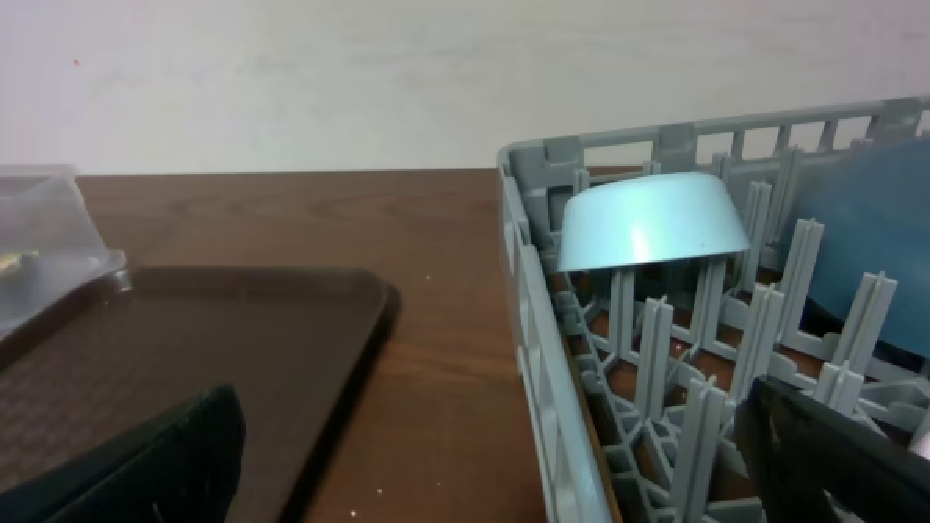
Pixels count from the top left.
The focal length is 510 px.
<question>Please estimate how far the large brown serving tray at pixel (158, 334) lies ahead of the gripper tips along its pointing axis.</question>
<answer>266 mm.</answer>
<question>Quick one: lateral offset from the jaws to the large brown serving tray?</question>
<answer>Left 264 mm.</answer>
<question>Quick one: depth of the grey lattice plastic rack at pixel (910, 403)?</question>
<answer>267 mm.</answer>
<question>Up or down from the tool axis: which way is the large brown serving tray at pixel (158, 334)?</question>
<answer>Down.</answer>
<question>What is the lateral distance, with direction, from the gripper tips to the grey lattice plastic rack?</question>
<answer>Right 226 mm.</answer>
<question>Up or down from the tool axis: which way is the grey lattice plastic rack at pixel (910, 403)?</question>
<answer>Down.</answer>
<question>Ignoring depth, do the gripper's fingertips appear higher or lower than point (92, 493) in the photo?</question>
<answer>Higher.</answer>
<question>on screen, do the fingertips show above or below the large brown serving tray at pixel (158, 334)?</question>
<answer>Below.</answer>
